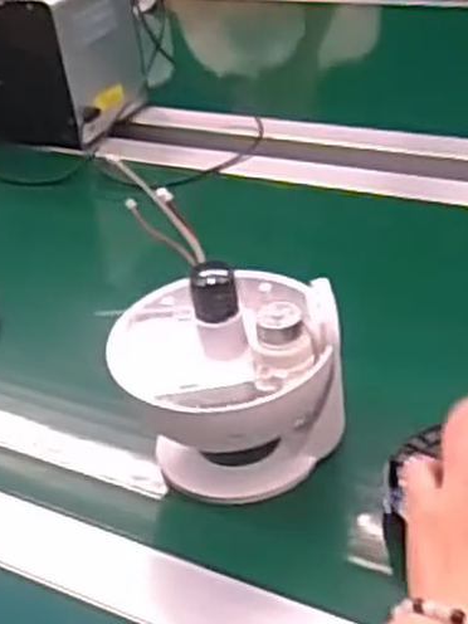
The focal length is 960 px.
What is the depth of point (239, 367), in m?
0.456
